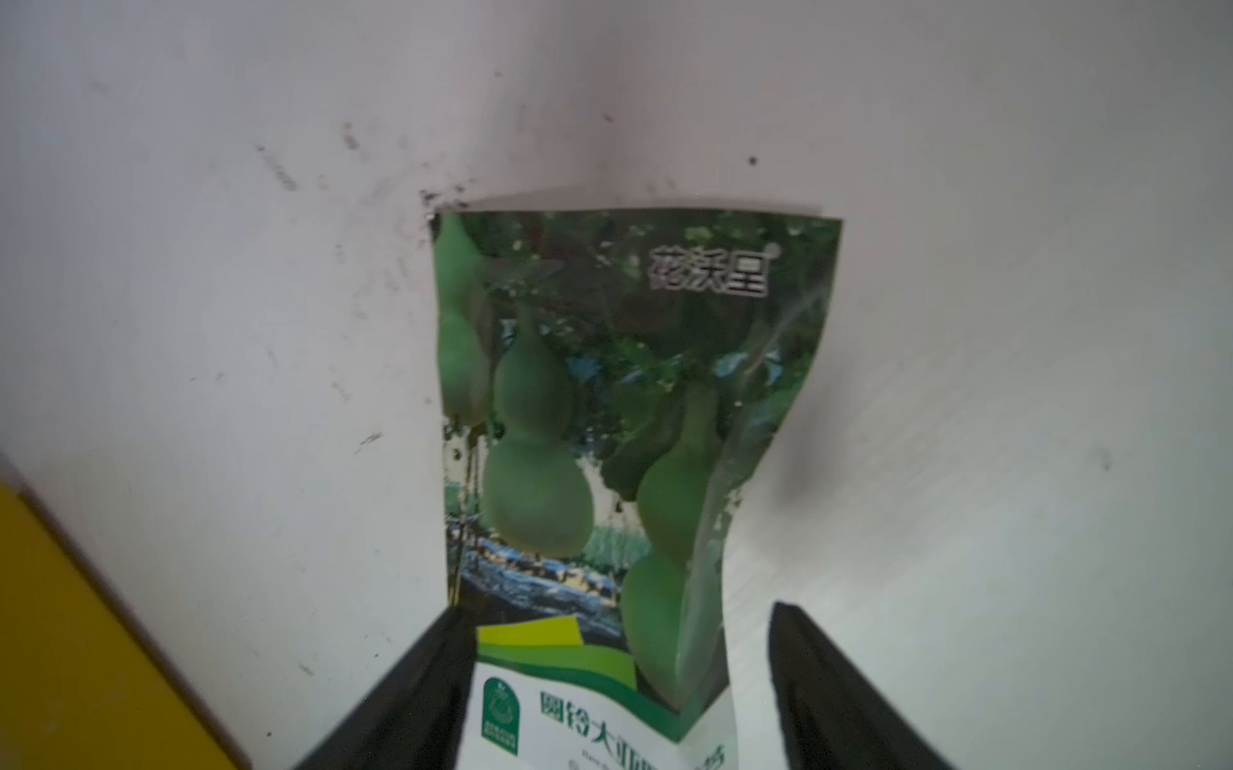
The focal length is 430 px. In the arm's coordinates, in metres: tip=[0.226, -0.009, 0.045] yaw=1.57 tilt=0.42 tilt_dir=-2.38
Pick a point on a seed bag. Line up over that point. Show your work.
Seed bag: pixel (631, 330)
Where the gripper would land: (647, 564)
Gap right in the picture ≈ -0.005 m
Gap up in the picture ≈ 0.059 m
Picture right, in the arm's axes = (cos(yaw), sin(yaw)) = (cos(1.57), sin(1.57)) = (0.001, 1.000)
Picture up, in the arm's axes = (-sin(yaw), cos(yaw)) = (-1.000, 0.001)
Move = gap right × picture right + gap up × picture up = -0.005 × (0.001, 1.000) + 0.059 × (-1.000, 0.001) = (-0.059, -0.005) m
Target = tip + move = (0.226, -0.009) + (-0.059, -0.005) = (0.167, -0.014) m
Distance to move = √((-0.059)² + (-0.005)²) = 0.059 m
Lined up already (within 0.02 m)? 0.059 ≥ 0.02, so no
